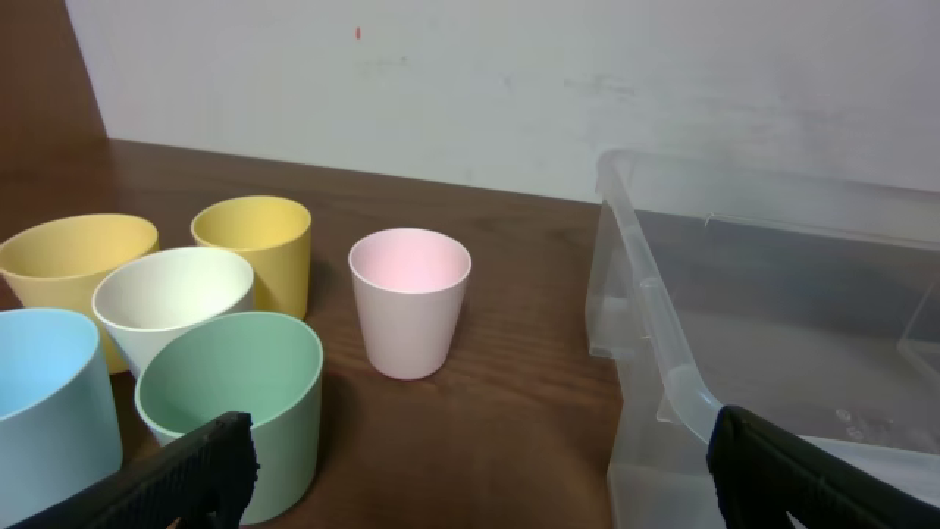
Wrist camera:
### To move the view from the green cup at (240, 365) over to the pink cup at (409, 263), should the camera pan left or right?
right

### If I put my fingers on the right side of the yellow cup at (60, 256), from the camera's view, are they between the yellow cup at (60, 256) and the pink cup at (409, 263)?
yes

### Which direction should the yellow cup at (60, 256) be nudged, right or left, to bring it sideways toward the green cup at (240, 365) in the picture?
right

